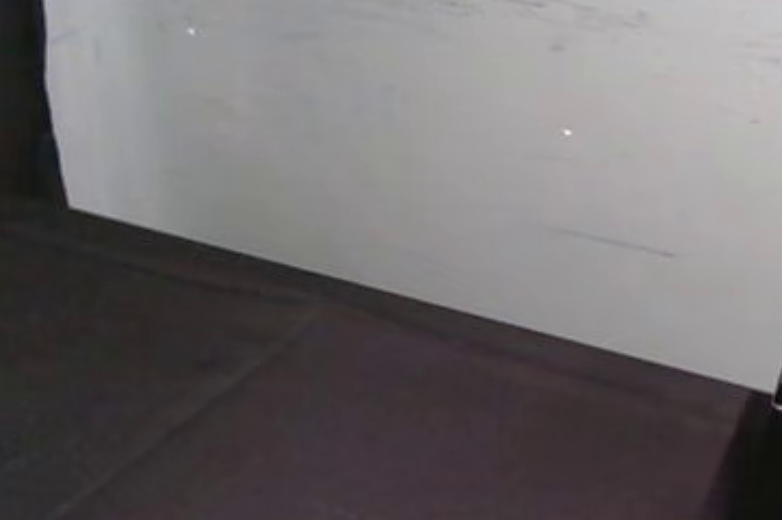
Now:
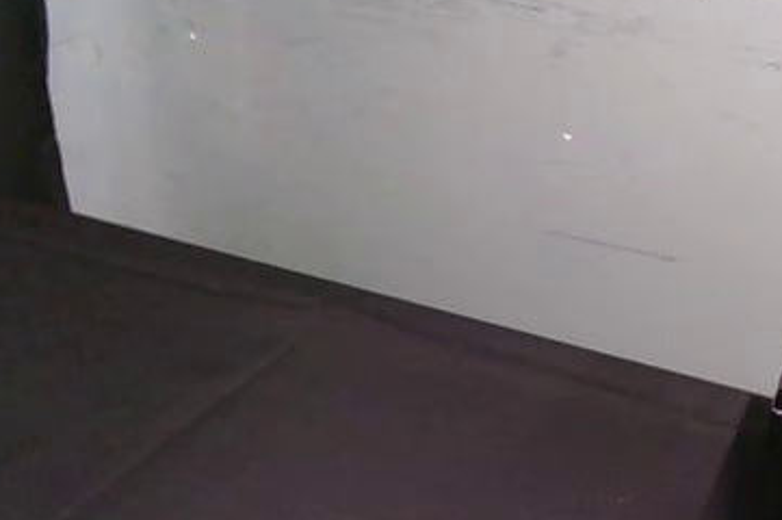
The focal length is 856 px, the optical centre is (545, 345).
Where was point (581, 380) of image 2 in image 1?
[581, 376]
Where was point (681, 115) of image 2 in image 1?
[681, 111]
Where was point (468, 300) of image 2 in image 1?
[468, 296]
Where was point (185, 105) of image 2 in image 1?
[183, 100]
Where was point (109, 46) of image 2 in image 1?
[107, 41]
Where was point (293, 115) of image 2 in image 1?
[292, 111]
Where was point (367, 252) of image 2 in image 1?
[366, 248]
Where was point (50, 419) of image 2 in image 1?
[48, 414]
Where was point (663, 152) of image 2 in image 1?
[663, 148]
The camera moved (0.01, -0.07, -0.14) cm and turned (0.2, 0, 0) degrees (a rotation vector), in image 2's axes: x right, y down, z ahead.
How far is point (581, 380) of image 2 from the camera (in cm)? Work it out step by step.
Same point in image 1: (581, 376)
Lens distortion: small
With the camera's turn undone = (581, 376) rotated by (-0.2, 0, 0) degrees = (581, 379)
Disparity in y = 379 - 380 = -1 px, too small to triangulate
Estimated depth ≈ 47.1 cm
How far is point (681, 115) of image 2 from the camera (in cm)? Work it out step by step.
Same point in image 1: (681, 111)
Lens distortion: small
With the camera's turn undone = (681, 111) rotated by (-0.2, 0, 0) degrees = (681, 114)
Disparity in y = 114 - 115 = -1 px, too small to triangulate
Estimated depth ≈ 68.4 cm
